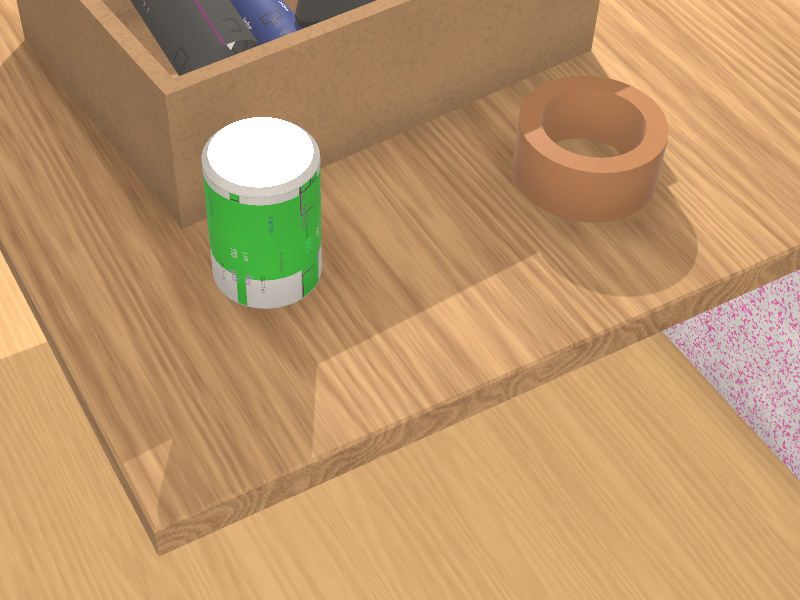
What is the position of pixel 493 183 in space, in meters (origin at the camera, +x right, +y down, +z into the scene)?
(0.069, -0.086, 0.984)

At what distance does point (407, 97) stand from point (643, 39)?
236mm

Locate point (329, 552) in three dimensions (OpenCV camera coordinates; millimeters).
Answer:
(-79, 283, 1497)

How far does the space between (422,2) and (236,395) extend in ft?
1.017

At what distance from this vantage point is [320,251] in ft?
2.930

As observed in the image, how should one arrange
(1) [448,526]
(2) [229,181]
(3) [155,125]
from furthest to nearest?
(1) [448,526], (3) [155,125], (2) [229,181]

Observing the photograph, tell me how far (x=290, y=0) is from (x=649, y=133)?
34.6 cm

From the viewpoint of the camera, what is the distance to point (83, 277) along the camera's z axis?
0.907 meters

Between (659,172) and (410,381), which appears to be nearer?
(410,381)

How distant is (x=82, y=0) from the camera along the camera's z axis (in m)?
0.918

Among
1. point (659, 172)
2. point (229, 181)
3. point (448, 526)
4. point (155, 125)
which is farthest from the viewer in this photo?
point (448, 526)

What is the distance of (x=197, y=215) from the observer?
942 mm

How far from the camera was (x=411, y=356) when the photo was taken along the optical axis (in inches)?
34.24

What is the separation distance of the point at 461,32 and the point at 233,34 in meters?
0.167

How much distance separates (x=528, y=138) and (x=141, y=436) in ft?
1.124

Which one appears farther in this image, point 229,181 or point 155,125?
point 155,125

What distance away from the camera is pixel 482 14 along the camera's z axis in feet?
3.237

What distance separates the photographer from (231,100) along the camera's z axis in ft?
2.921

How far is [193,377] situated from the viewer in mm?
852

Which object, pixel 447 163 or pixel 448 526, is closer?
pixel 447 163

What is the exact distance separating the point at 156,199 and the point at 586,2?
371 millimetres

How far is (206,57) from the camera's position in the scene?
3.116ft

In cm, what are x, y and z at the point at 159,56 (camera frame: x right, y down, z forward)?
(-19.2, -19.4, 106.7)
